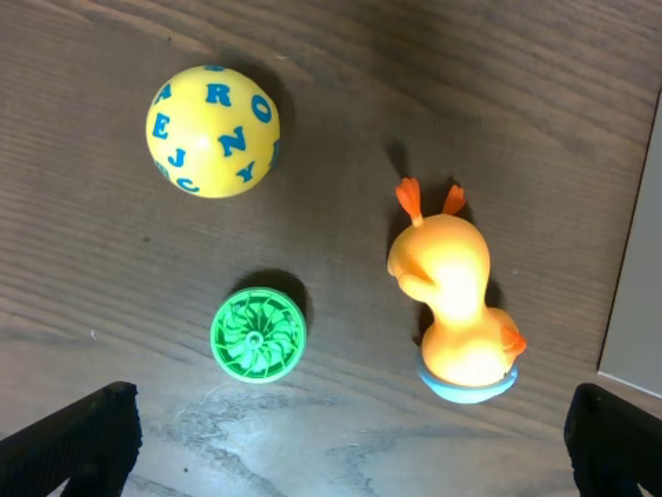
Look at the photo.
the green disc toy at 259,333 depth value:
24.1cm
farthest of the yellow letter ball at 213,131 and the surface at 377,66:
The surface at 377,66
closer: the surface at 651,60 or the orange duck at 457,307:
The orange duck at 457,307
depth at the surface at 155,145:
21.5cm
depth reading for the surface at 593,334:
27.5cm
